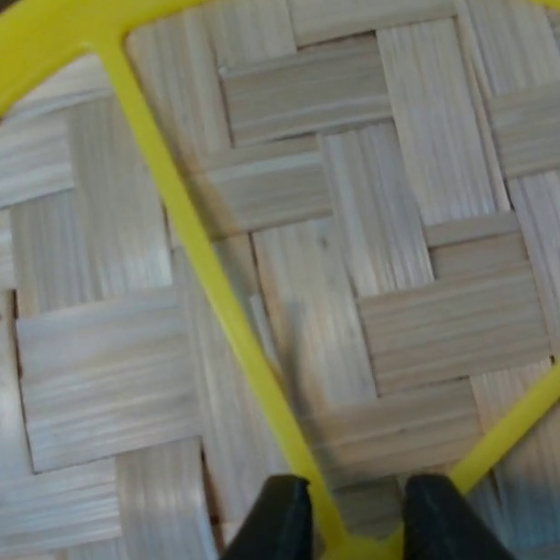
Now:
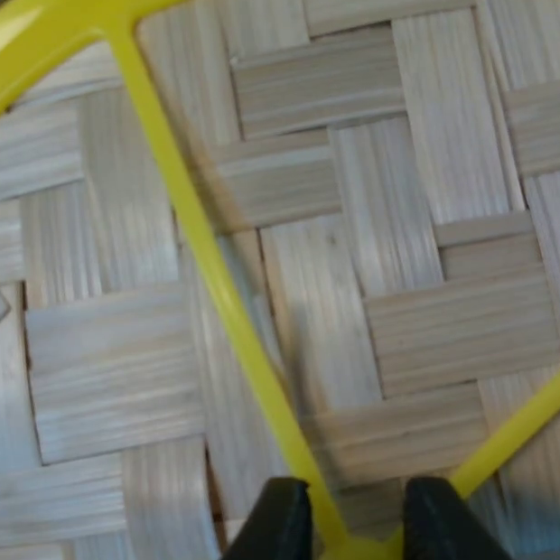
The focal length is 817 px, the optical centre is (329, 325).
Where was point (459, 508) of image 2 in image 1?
on the gripper
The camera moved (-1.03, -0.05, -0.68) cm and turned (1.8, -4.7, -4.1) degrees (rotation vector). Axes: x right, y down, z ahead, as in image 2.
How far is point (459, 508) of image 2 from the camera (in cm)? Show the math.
Same point in image 1: it moves with the camera, so can't triangulate
Estimated depth ≈ 10.3 cm
